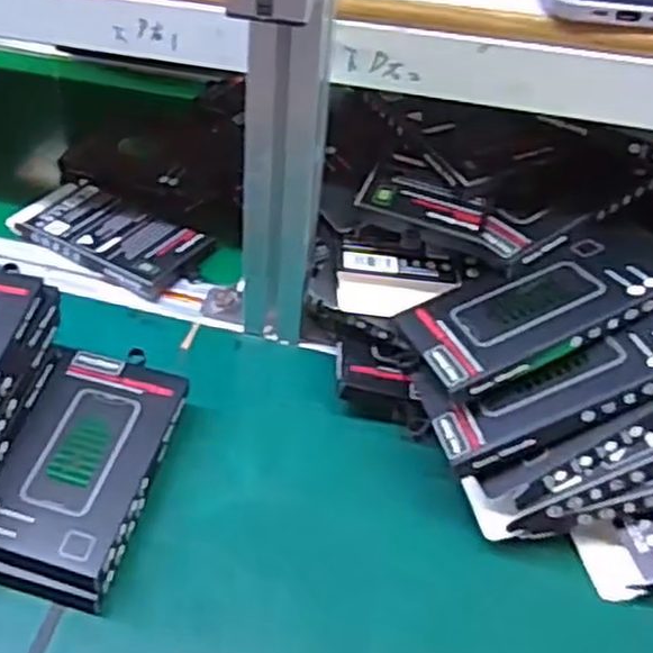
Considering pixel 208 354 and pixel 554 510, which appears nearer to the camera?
pixel 554 510

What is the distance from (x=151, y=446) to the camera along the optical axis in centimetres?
46.8

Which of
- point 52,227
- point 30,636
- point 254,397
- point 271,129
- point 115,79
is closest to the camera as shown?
point 30,636

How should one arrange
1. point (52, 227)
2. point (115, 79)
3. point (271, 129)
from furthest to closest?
1. point (115, 79)
2. point (52, 227)
3. point (271, 129)

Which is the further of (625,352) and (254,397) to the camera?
(254,397)

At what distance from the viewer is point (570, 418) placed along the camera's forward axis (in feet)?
1.478

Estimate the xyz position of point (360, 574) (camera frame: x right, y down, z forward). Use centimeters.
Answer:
(1.6, 13.2, 47.6)

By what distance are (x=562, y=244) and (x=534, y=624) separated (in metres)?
0.209

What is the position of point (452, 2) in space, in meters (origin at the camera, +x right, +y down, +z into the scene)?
(0.068, -0.176, 0.440)

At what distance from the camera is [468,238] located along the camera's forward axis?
509mm

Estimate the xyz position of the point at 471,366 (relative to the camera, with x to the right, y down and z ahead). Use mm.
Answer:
(76, 20, 463)

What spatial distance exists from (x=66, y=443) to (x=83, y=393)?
0.115ft

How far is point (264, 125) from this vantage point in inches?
17.95

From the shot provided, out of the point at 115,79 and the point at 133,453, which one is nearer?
the point at 133,453

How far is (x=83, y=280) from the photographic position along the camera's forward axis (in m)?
0.621

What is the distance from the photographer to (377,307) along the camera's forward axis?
20.39 inches

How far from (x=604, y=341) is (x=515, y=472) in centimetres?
8.6

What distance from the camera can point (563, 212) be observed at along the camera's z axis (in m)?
0.527

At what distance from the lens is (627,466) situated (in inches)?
17.77

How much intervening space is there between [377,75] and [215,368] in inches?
8.60

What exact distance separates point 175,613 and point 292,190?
0.781ft

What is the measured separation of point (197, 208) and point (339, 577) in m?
0.305

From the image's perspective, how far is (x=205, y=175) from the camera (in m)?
0.678
